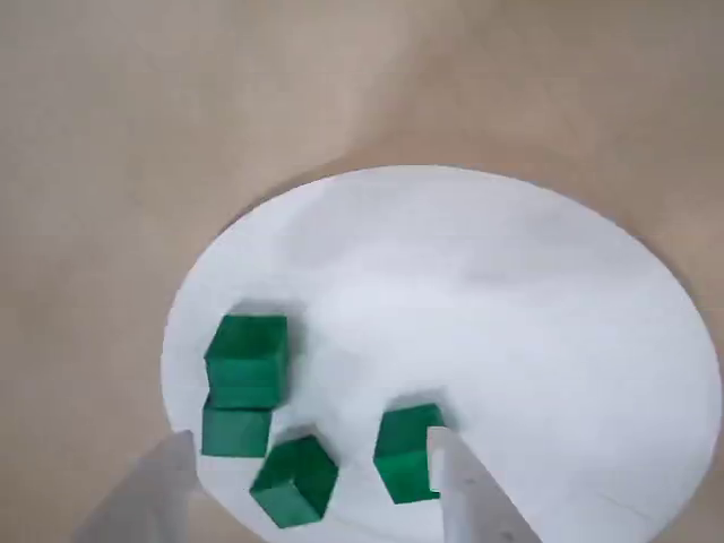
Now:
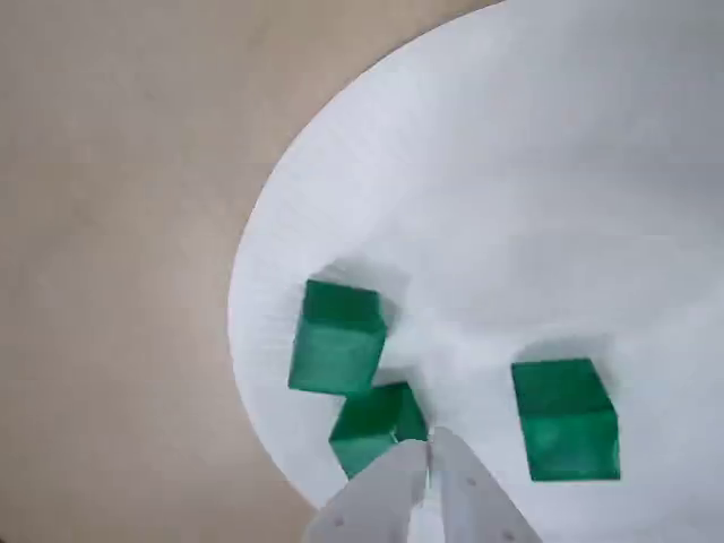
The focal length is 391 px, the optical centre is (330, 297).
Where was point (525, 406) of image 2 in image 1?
[382, 448]
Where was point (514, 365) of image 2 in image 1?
[384, 414]
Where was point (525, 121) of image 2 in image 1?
[338, 250]
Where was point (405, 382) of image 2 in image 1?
[311, 435]
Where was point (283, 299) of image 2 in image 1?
[203, 382]
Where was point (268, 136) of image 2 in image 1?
[170, 267]
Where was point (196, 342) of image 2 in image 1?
[148, 418]
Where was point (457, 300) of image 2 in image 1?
[331, 369]
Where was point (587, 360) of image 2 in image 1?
[434, 406]
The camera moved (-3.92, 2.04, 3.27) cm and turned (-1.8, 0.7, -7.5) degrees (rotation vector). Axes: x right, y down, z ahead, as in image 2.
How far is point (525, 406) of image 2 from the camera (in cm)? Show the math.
In image 1: (382, 448)
Lens distortion: small
With the camera's turn undone = (382, 448) rotated by (1.8, -0.7, 7.5) degrees = (357, 439)
Disparity in x = 357 - 525 = -168 px
Pixels from centre = 357 - 330 = 27 px
Depth = (focal length · move right - pixels from centre · move ahead) / disparity = (391 · (-3.92) - 27 · 3.27) / (-168) = (-1532.72 - 88.29) / (-168) = -1621.01 / (-168) = 9.6 cm
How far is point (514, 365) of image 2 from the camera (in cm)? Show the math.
In image 1: (384, 414)
Lens distortion: small
With the camera's turn undone = (384, 414) rotated by (1.8, -0.7, 7.5) degrees = (364, 406)
Disparity in x = 364 - 514 = -150 px
Pixels from centre = 364 - 330 = 34 px
Depth = (focal length · move right - pixels from centre · move ahead) / disparity = (391 · (-3.92) - 34 · 3.27) / (-150) = (-1532.72 - 111.18) / (-150) = -1643.9 / (-150) = 11.0 cm
